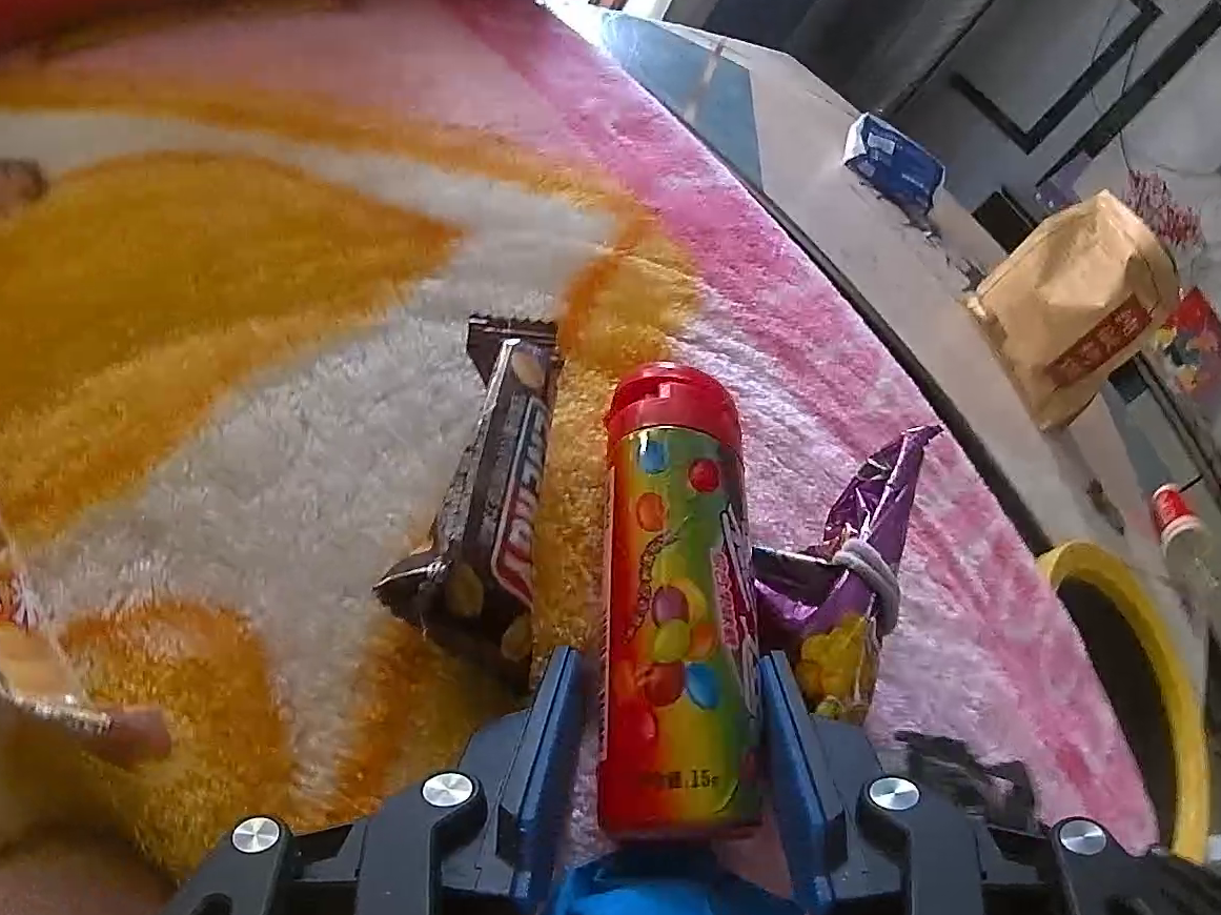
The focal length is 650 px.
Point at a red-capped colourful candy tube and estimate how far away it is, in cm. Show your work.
Pixel: (677, 598)
Edge pixels: (606, 603), (755, 603)
Size in the image = 755 - 606 = 149 px
Real size: about 2.7 cm
Depth = focal length * real size / size in the image = 650 * 2.7 / 149 = 11.8 cm
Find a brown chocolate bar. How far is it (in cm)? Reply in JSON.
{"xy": [500, 513], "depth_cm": 11.2}
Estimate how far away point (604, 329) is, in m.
0.17
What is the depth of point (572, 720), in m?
0.10
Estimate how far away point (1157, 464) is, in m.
0.92
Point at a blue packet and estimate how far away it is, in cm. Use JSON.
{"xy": [892, 158], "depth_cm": 80.1}
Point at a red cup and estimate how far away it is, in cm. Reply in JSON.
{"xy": [1178, 513], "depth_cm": 70.8}
